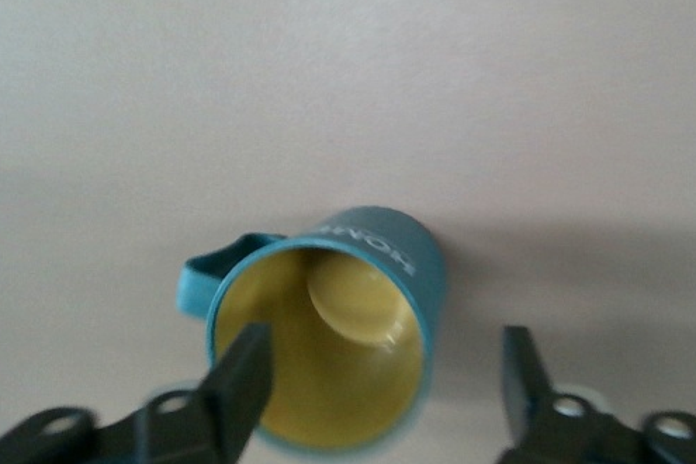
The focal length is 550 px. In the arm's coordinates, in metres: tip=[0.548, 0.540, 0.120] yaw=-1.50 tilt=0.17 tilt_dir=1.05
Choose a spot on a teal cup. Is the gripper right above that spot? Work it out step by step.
Teal cup: at (383, 255)
Spot straight below the gripper: (419, 292)
Error right in the picture: about -0.010 m
Error up in the picture: about 0.020 m
Picture right, in the arm's axes = (cos(yaw), sin(yaw)) = (cos(-1.50), sin(-1.50)) = (0.071, -0.997)
Picture up, in the arm's axes = (-sin(yaw), cos(yaw)) = (0.997, 0.071)
Move = error right * picture right + error up * picture up = -0.010 * (0.071, -0.997) + 0.020 * (0.997, 0.071) = (0.019, 0.011) m
Target = tip + move = (0.548, 0.540) + (0.019, 0.011) = (0.567, 0.551) m
Length of the move = sqrt(0.019^2 + 0.011^2) = 0.022 m
Lined up (within 0.02 m)? 0.022 >= 0.02, so no
